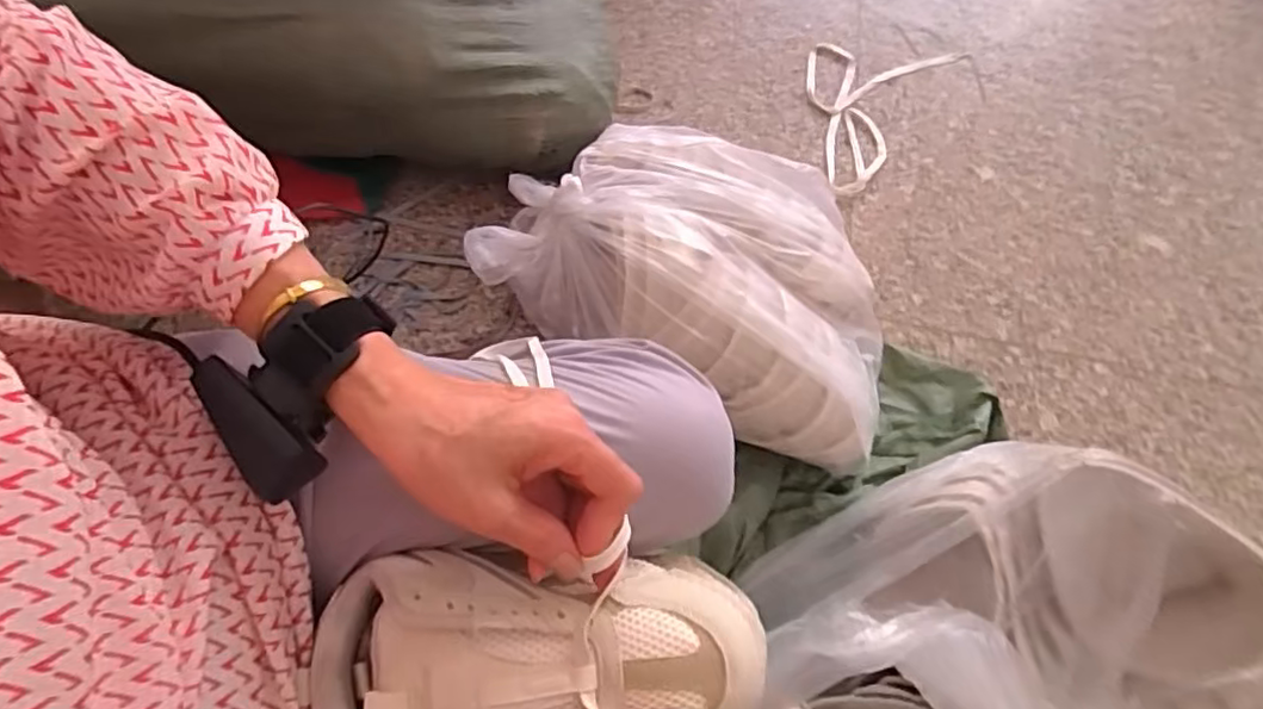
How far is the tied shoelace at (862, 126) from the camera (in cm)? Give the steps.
Edge pixels: (806, 60), (965, 59)
Actual span ≈ 22.1 cm
Span in the image = √((965 - 806)² + (60 - 59)²) = 159 px
Focal length ≈ 720 px
Distance = focal length · actual span / span in the image = 720 · 22.1 / 159 = 100.1 cm
